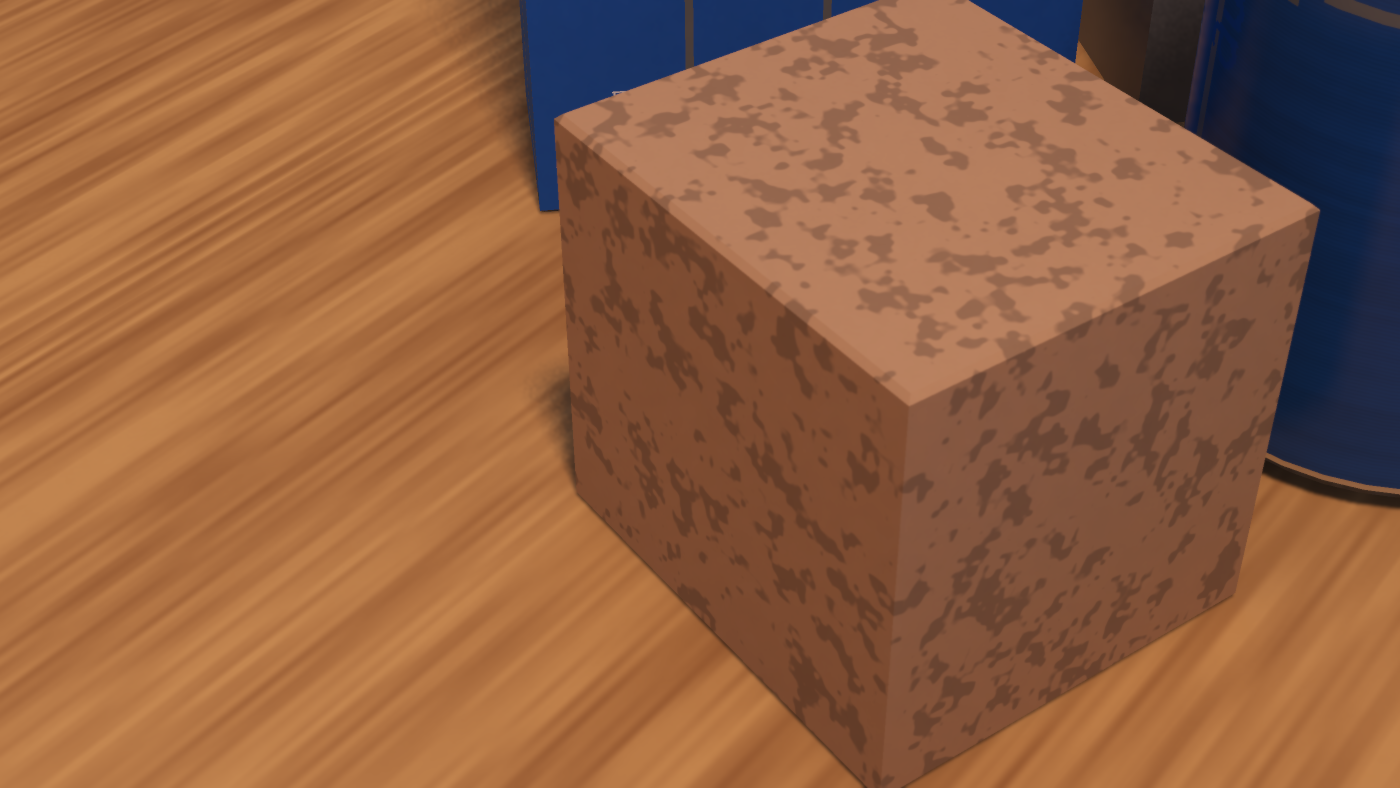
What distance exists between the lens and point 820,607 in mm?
238

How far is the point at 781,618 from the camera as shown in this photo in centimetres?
24.8

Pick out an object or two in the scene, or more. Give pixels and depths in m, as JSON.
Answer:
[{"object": "box", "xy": [921, 365], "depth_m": 0.209}]

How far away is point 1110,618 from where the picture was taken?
25.4 centimetres

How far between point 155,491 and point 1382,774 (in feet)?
0.554

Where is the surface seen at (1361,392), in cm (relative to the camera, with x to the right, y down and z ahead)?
(8.8, 0.0, 27.2)

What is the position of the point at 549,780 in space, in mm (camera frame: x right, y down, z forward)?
(-18, 47, 248)

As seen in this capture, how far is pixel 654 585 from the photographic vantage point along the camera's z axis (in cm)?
27.4

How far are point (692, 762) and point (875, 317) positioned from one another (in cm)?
6.6

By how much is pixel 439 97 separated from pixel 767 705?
15.9 centimetres

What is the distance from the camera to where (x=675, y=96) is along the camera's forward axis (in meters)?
0.251

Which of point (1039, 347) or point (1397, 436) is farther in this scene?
point (1397, 436)

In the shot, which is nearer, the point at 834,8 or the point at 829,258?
the point at 829,258

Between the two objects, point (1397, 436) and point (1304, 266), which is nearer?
point (1304, 266)

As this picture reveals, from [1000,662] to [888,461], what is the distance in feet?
0.141

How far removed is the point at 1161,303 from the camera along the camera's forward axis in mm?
223

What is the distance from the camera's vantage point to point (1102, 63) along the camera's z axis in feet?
1.232

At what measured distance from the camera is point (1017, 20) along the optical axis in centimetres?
33.1
